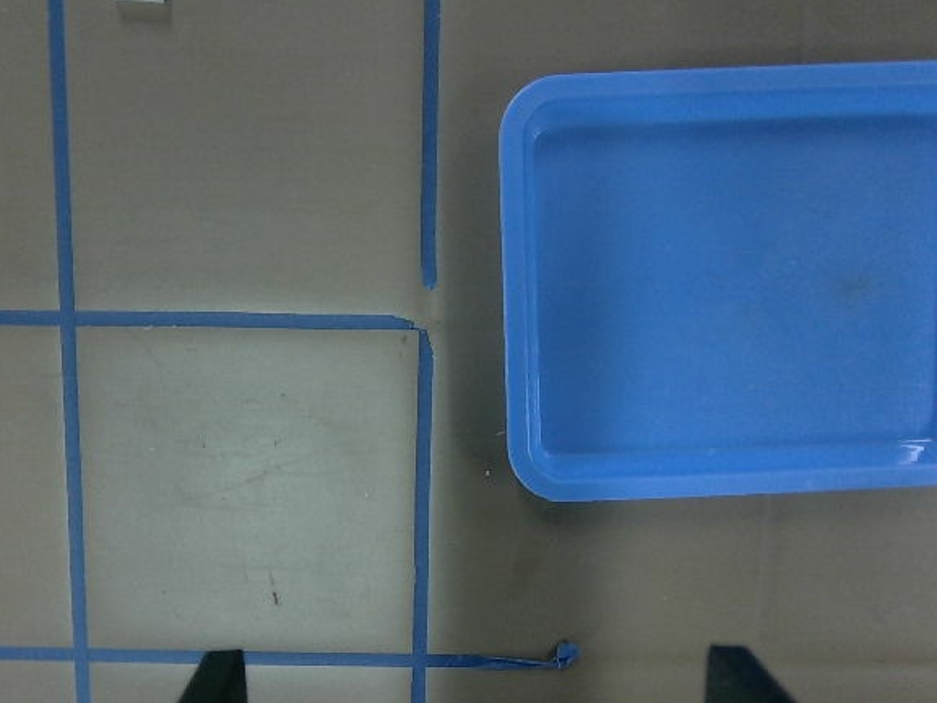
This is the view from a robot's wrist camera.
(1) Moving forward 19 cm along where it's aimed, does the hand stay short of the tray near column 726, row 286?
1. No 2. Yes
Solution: 2
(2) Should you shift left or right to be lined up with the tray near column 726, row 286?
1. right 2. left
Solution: 1
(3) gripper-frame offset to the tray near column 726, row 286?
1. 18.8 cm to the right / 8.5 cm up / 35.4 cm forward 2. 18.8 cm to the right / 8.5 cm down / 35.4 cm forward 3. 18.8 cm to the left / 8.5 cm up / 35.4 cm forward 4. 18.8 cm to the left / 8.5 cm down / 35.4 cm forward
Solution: 1
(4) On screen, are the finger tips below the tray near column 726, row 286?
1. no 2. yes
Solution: 2
